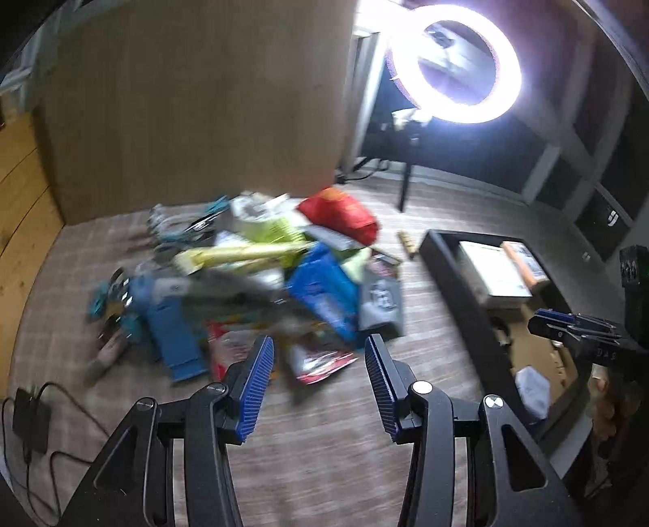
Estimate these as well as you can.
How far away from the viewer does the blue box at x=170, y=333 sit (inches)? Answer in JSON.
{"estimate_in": 8.0}
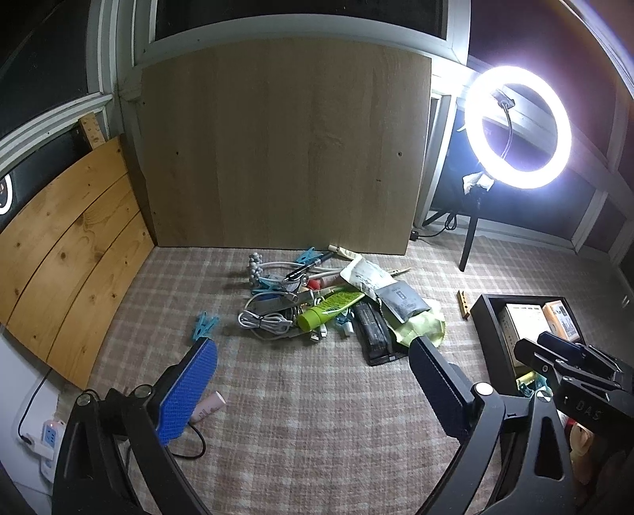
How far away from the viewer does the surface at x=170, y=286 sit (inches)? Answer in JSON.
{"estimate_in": 16.0}
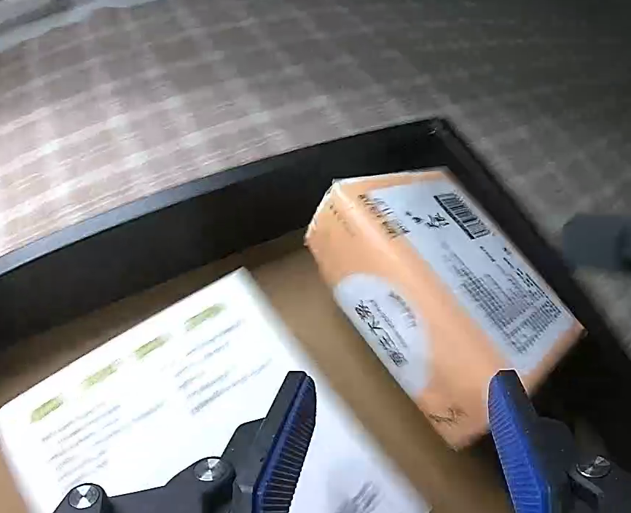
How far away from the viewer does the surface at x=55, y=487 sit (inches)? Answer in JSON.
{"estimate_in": 4.8}
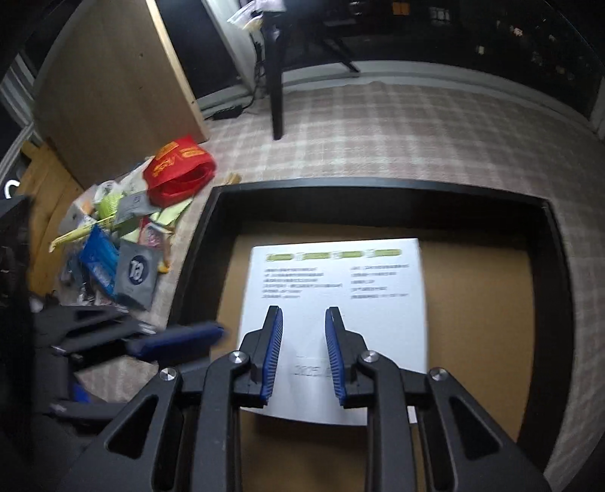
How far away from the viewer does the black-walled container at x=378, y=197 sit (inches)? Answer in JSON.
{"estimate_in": 6.7}
